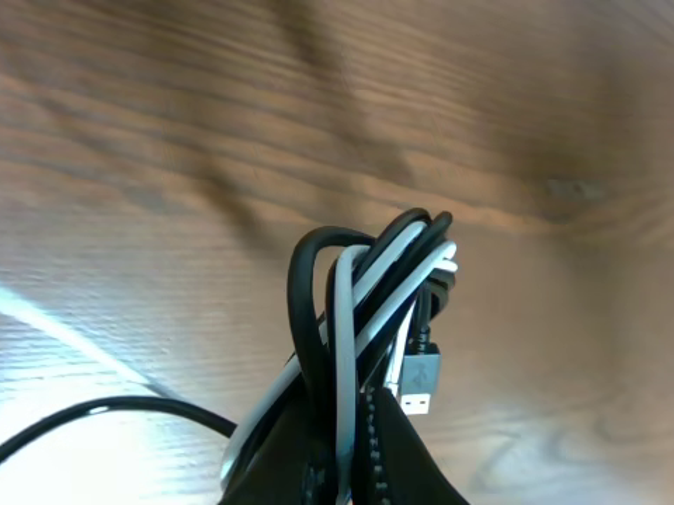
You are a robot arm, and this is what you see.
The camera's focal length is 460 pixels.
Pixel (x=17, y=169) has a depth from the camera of 8 inches.
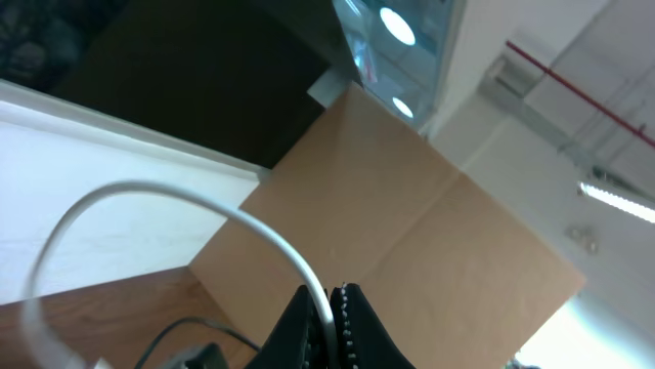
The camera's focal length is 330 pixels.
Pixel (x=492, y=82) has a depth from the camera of 125 inches.
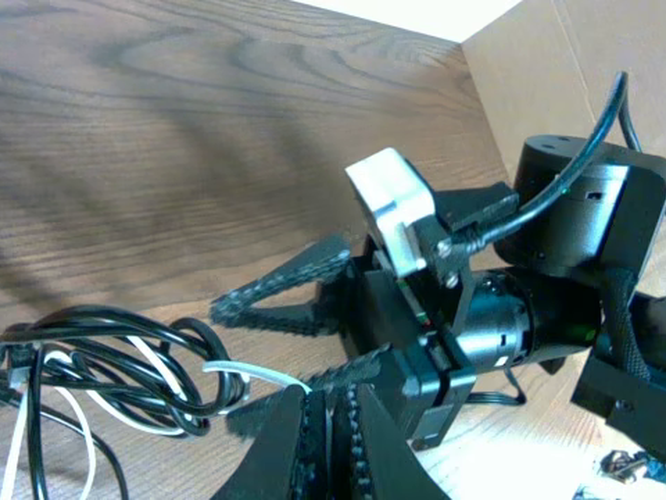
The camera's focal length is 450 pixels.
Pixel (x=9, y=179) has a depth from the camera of 12 inches.
